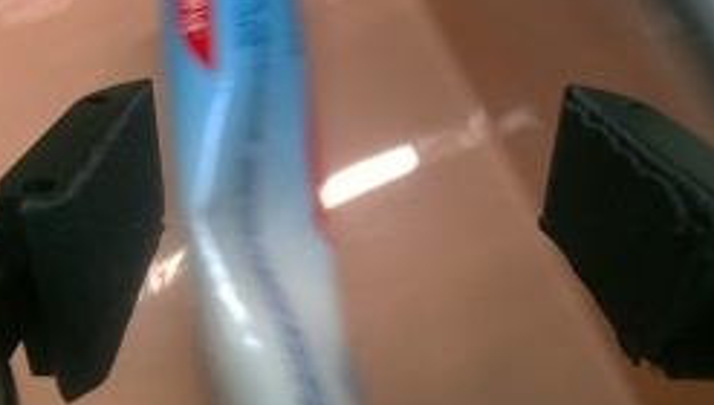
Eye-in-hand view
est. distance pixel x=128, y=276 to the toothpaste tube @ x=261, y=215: 5.2 cm
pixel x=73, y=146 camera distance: 8.1 cm
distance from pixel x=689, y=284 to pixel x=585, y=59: 7.3 cm
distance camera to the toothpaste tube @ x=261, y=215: 13.9 cm
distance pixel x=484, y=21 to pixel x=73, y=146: 12.0 cm
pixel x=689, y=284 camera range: 8.3 cm
